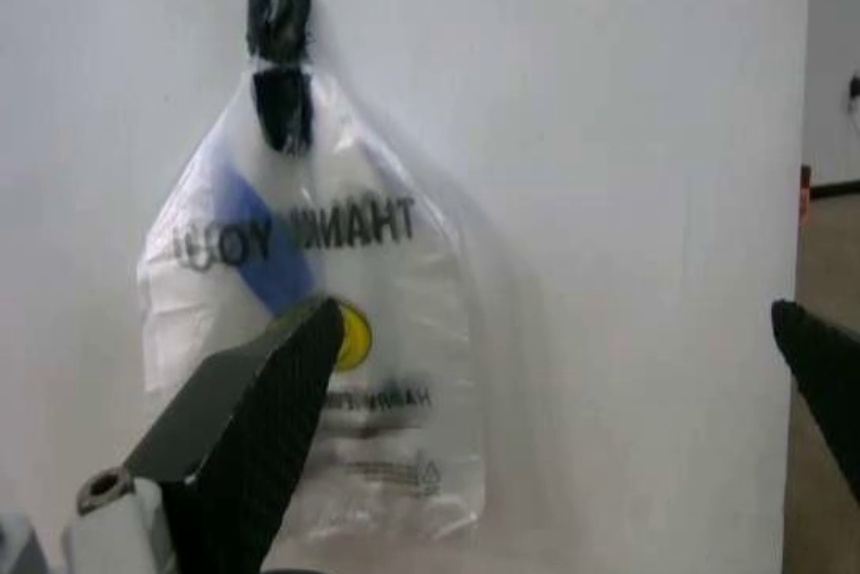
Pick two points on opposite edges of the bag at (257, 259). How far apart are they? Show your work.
True size: about 30.0 cm
Opposite edges: (137, 268), (461, 245)
Size in the image = sqrt((461 - 137)^2 + (268 - 245)^2) = 325 px
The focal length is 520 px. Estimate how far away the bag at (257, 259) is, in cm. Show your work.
Distance = focal length * true size / size in the image = 520 * 30.0 / 325 = 48.0 cm
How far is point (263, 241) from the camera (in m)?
0.492
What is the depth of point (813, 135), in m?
2.376
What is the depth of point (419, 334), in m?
0.506
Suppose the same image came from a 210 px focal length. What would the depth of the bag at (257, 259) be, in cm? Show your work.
Distance = focal length * true size / size in the image = 210 * 30.0 / 325 = 19.4 cm
